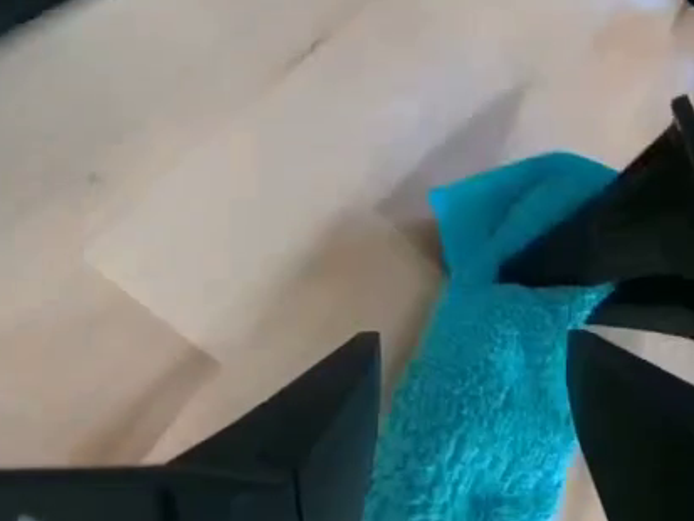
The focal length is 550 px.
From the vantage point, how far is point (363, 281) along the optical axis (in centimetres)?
17.3

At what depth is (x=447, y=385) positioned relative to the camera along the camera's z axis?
0.165 m

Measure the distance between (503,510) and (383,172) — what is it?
11.6cm

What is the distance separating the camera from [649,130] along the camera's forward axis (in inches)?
10.76

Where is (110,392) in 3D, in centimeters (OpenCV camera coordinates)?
(-5.4, 3.1, 13.6)

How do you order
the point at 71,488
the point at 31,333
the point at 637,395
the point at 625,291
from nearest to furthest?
the point at 71,488
the point at 637,395
the point at 31,333
the point at 625,291

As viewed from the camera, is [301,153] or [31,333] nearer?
[31,333]

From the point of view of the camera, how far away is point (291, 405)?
7.5 cm

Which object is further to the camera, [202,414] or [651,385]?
[202,414]

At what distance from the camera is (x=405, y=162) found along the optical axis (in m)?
0.196

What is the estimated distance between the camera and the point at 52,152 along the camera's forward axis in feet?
0.489

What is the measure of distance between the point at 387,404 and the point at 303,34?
130 millimetres

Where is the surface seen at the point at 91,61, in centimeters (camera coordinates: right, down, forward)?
(-7.0, -5.5, 16.2)

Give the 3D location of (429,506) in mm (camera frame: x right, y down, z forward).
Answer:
(23, 69, 152)

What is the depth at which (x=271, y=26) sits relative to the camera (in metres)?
0.192

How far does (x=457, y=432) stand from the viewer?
6.29 inches

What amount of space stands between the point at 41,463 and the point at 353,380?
83 mm

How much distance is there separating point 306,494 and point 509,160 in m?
0.186

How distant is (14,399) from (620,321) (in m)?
0.171

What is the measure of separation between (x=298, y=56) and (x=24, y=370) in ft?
0.411

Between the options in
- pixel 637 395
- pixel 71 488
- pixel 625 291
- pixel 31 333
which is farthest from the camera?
pixel 625 291

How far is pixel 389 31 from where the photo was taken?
216mm
